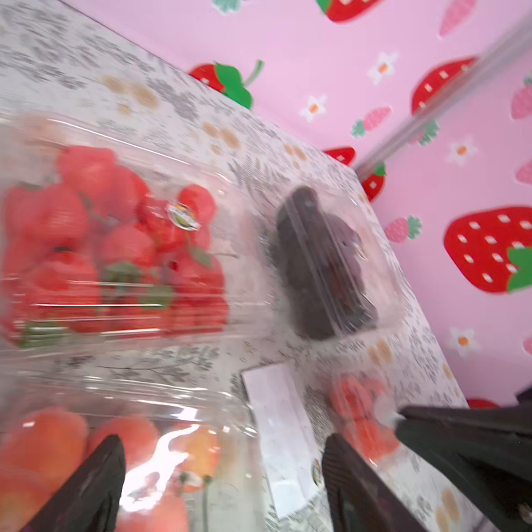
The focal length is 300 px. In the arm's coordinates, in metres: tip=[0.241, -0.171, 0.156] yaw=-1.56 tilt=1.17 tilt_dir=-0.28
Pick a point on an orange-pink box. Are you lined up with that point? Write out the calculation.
Orange-pink box: at (50, 443)
Where the gripper would land if lowered vertically: (102, 472)
Gap right in the picture ≈ -0.040 m
Gap up in the picture ≈ 0.008 m
Picture right, in the arm's axes = (cos(yaw), sin(yaw)) = (cos(-1.56), sin(-1.56)) = (0.011, -1.000)
Picture up, in the arm's axes = (-sin(yaw), cos(yaw)) = (1.000, 0.011)
Move = gap right × picture right + gap up × picture up = -0.040 × (0.011, -1.000) + 0.008 × (1.000, 0.011) = (0.008, 0.040) m
Target = tip + move = (0.241, -0.171) + (0.008, 0.040) = (0.249, -0.131) m
Length of the move = √(0.008² + 0.040²) = 0.041 m
Lined up (within 0.02 m)? 0.041 ≥ 0.02, so no
